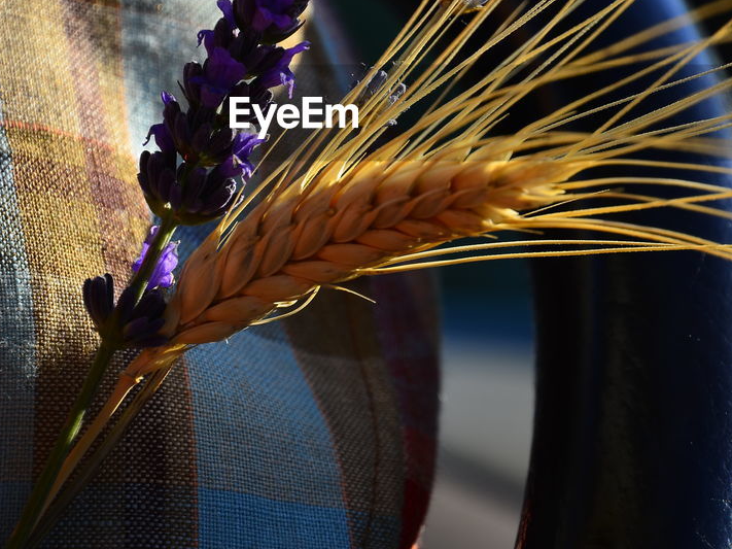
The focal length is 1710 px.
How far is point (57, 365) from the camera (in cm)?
25.1
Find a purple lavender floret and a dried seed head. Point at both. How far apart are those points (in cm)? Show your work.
Purple lavender floret: pixel (253, 49), depth ≈ 20.3 cm
Dried seed head: pixel (353, 230), depth ≈ 20.3 cm
Offset across the image ≈ 2.4 cm
Depth offset = 20.3 - 20.3 = 0.0 cm
Total distance = √(offset across the image² + depth offset²) = √(2.4² + 0.0²) = 2.4 cm
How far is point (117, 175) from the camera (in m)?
0.278
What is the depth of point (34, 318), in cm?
25.2
